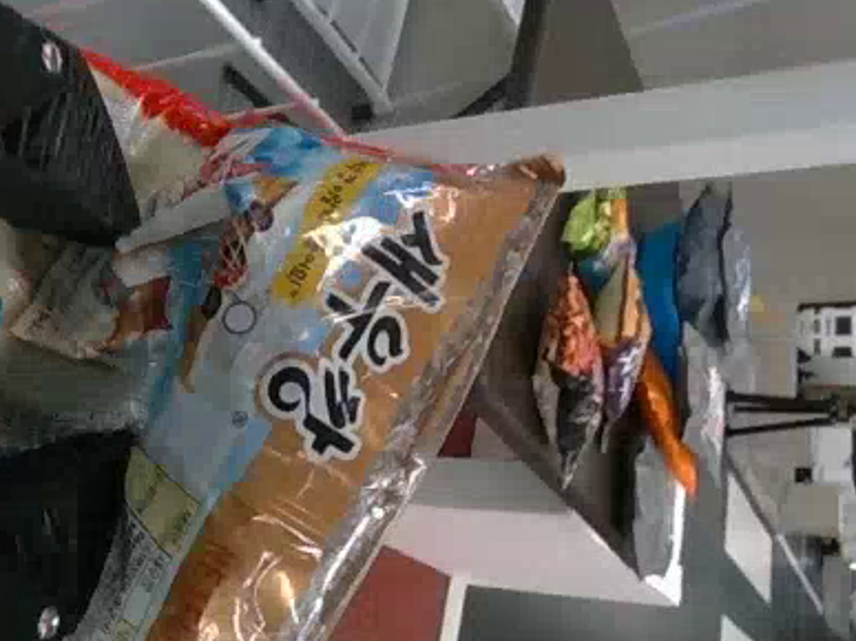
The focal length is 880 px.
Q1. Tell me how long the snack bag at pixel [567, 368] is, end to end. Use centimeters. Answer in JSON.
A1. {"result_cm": 25.9}

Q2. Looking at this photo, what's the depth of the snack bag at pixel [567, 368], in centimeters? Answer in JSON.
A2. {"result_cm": 99.7}

